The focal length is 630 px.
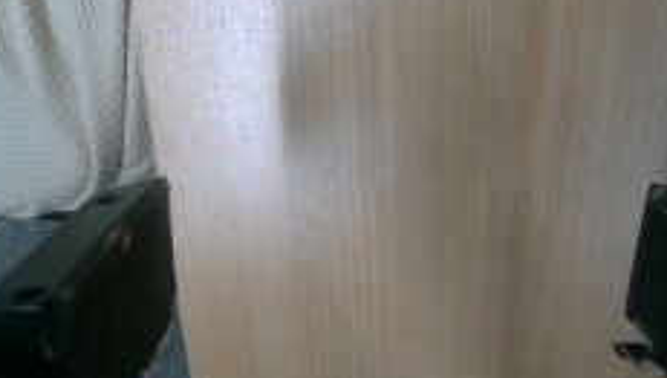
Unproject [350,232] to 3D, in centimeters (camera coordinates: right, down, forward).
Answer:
(0.4, 1.0, 14.1)

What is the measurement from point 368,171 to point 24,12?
0.107 metres

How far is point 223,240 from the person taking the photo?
0.147m

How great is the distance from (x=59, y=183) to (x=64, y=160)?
1.2 centimetres

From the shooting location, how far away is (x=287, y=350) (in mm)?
156

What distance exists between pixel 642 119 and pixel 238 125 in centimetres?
8.3

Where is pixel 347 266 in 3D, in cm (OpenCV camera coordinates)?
(0.3, 1.8, 14.5)

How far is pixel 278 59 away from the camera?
0.424 feet

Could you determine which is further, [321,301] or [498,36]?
[321,301]

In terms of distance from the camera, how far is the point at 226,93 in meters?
0.134

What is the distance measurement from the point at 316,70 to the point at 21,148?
11.4 centimetres

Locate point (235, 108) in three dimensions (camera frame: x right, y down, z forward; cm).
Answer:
(-2.1, -1.7, 13.4)

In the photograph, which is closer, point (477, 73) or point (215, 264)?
point (477, 73)

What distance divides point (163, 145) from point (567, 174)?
8.7 centimetres

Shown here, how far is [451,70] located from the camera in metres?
0.125

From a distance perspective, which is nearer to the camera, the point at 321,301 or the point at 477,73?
the point at 477,73

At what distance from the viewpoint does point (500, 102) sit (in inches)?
4.96

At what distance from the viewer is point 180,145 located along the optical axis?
13.9 cm

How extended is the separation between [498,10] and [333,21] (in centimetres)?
3.2

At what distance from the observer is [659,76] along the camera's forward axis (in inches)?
4.72

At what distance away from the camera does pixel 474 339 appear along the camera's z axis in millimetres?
147
